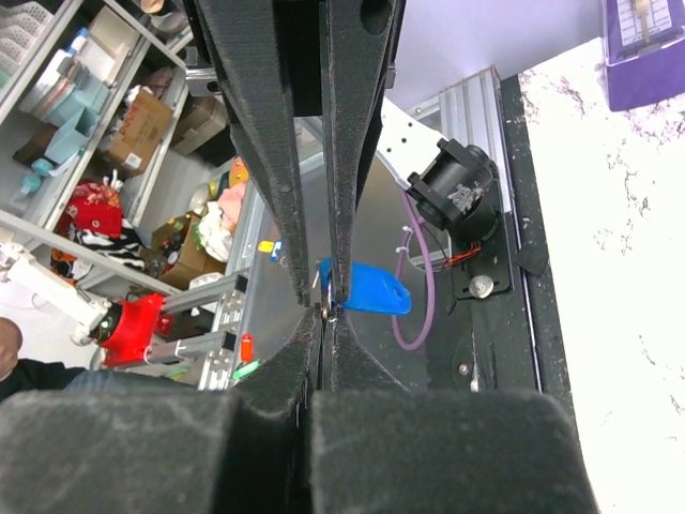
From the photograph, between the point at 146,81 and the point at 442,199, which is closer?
the point at 442,199

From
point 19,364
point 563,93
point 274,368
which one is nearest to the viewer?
point 274,368

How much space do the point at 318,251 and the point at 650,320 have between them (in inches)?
18.92

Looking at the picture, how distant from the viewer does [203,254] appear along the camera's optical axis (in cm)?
209.8

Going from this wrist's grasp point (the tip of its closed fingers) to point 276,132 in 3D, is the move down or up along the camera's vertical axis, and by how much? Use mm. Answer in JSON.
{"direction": "up", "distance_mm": 54}

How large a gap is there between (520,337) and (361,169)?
0.396 m

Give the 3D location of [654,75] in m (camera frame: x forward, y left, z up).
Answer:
(0.455, -0.339, 0.201)

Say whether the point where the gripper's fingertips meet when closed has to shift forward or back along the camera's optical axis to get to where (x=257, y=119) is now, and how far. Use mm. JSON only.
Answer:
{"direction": "back", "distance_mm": 38}

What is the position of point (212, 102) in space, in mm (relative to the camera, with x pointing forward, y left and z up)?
(2518, 801, 946)

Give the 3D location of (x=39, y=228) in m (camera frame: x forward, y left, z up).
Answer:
(1.665, 1.228, 0.123)

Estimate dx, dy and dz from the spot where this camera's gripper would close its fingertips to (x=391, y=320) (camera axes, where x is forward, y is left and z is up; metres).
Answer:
(0.424, -0.068, -0.064)

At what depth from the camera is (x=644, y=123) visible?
18.81 inches

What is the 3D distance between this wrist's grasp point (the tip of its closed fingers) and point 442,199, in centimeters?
32.4

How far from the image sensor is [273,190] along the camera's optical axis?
0.393 ft

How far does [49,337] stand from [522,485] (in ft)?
6.633

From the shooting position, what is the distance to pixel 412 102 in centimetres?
74.2

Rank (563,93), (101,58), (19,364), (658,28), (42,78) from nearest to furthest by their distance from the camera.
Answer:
(658,28) < (563,93) < (19,364) < (42,78) < (101,58)

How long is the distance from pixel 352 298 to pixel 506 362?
377 mm

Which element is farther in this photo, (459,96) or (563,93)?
(459,96)

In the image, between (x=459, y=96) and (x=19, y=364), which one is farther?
(x=19, y=364)

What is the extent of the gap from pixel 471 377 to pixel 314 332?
40.3cm

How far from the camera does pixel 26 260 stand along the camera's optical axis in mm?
707

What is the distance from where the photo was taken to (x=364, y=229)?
68.2cm

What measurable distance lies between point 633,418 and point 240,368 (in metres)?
0.555

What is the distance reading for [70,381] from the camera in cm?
98.8

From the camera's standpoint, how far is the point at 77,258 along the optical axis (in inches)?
75.97

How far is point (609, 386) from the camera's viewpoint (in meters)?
0.389
